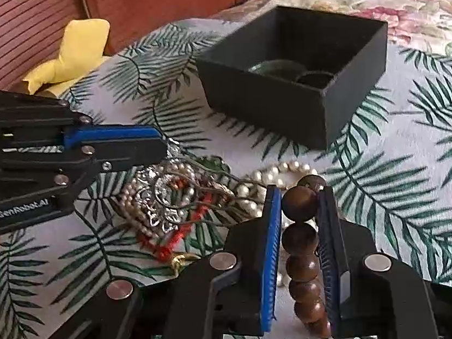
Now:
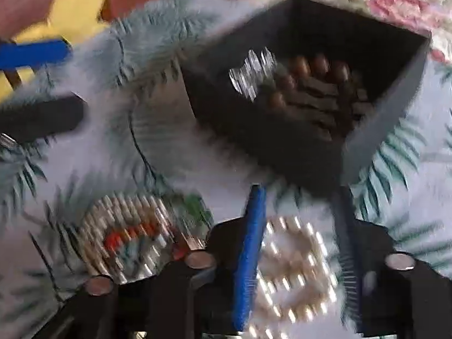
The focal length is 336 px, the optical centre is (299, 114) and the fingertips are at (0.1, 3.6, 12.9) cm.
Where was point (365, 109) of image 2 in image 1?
[338, 70]
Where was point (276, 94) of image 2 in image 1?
[271, 76]
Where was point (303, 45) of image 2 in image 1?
[291, 48]
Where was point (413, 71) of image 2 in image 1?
[376, 47]
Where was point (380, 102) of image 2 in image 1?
[350, 62]
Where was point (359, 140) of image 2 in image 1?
[335, 94]
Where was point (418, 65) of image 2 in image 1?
[380, 44]
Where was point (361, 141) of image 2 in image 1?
[338, 96]
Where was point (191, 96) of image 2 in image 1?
[205, 85]
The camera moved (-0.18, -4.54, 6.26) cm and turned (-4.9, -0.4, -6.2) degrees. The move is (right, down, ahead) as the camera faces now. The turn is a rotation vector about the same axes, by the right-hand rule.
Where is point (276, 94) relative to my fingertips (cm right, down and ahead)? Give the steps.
In image 1: (271, 76)
Lens distortion: small
With the camera's turn undone = (271, 76) rotated by (4.9, 0.4, 6.2) degrees = (279, 44)
Disparity in y = 44 - 94 = -50 px
Pixels from centre = 44 - 114 = -70 px
Depth = (focal length × move down - pixels from centre × move ahead) / disparity = (336 × (-4.54) - (-70) × 6.26) / (-50) = (-1525.44 - (-438.2)) / (-50) = -1087.24 / (-50) = 21.7 cm
Right of the camera = (x - centre x) × depth / focal length = (276 - 299) × 21.7 / 336 = -1.5 cm
Down from the camera = (y - centre y) × depth / focal length = (94 - 114) × 21.7 / 336 = -1.3 cm
From the fingertips = (right, down, depth) - fingertips = (-1.5, -1.3, 21.7) - (0.1, 3.6, 12.9) = (-1.6, -4.9, 8.8) cm
Between the fingers? no
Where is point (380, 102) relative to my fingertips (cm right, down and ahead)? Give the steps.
In image 1: (350, 62)
Lens distortion: small
With the camera's turn undone = (350, 62) rotated by (4.9, 0.4, 6.2) degrees = (360, 38)
Disparity in y = 38 - 102 = -64 px
Pixels from centre = 38 - 114 = -76 px
Depth = (focal length × move down - pixels from centre × move ahead) / disparity = (336 × (-4.54) - (-76) × 6.26) / (-64) = (-1525.44 - (-475.76)) / (-64) = -1049.68 / (-64) = 16.4 cm
Right of the camera = (x - centre x) × depth / focal length = (380 - 299) × 16.4 / 336 = 4.0 cm
Down from the camera = (y - centre y) × depth / focal length = (102 - 114) × 16.4 / 336 = -0.6 cm
From the fingertips = (right, down, depth) - fingertips = (4.0, -0.6, 16.4) - (0.1, 3.6, 12.9) = (3.9, -4.2, 3.5) cm
Between the fingers? no
